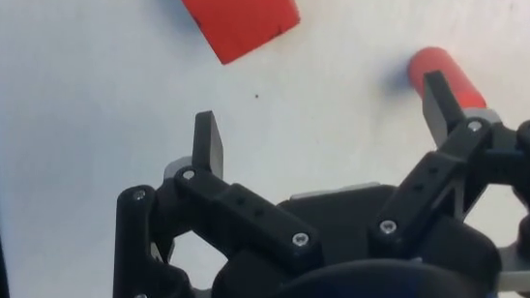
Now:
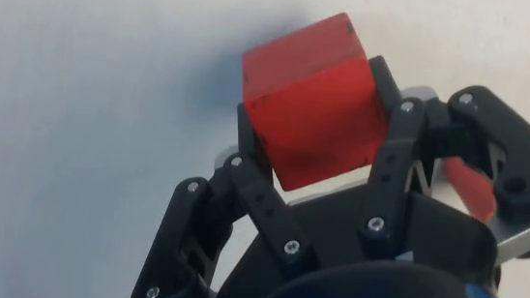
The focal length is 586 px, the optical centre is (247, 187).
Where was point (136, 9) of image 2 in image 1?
out of view
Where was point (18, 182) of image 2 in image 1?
[31, 71]
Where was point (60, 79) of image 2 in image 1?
out of view
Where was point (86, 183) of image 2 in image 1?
[92, 74]
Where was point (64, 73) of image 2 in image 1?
out of view
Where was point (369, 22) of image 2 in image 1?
out of view
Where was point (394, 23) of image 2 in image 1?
out of view
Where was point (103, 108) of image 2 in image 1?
[110, 3]
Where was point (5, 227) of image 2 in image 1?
[17, 114]
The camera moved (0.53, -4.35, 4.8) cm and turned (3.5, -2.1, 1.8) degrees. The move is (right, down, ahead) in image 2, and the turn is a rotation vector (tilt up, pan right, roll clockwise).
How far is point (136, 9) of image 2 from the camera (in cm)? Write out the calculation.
Match in image 1: out of view, so can't triangulate
Depth ≈ 28.1 cm
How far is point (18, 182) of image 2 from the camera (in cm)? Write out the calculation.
Match in image 1: (31, 71)
Lens distortion: small
Without the rotation = (31, 71) rotated by (-3.5, 2.1, -1.8) degrees = (54, 115)
Parallax in y = 115 - 182 = -67 px
Pixels from centre = 115 - 187 = -72 px
Depth = (focal length * move down - pixels from centre * move ahead) / parallax = (586 * (-4.35) - (-72) * 4.8) / (-67) = (-2549.1 - (-345.6)) / (-67) = -2203.5 / (-67) = 32.9 cm
